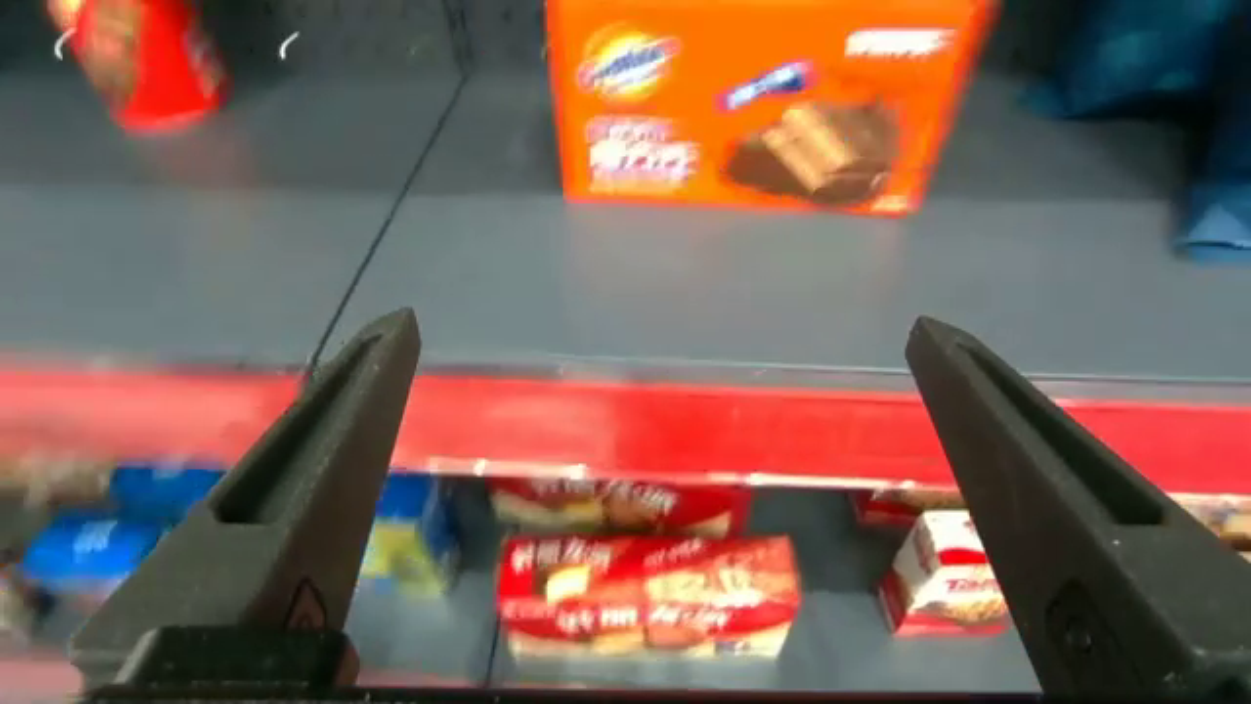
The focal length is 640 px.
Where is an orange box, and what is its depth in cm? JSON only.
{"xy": [771, 104], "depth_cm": 31.0}
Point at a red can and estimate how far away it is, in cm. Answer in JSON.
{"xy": [141, 45], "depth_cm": 37.4}
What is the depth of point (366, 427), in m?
0.096
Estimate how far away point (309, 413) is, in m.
0.091
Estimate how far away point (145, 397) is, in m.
0.263
